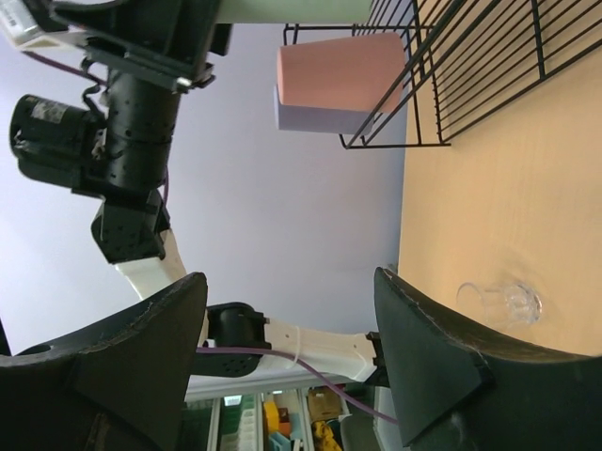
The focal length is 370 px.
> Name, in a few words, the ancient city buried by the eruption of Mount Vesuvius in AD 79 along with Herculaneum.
Pompeii
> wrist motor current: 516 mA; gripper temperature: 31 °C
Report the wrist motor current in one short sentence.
The wrist motor current is 516 mA.
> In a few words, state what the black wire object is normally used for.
Holding or drying dishes
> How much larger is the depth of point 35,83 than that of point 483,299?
16.0 cm.
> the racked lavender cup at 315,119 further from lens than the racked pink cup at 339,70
Yes.
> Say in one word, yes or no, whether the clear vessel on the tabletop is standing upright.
No
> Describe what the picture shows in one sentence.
A robot gripper's dark fingers point toward a tan tabletop with colored cups in a black wire rack and a clear glass-like vessel on its side, while a white and black robot arm stands to the left.
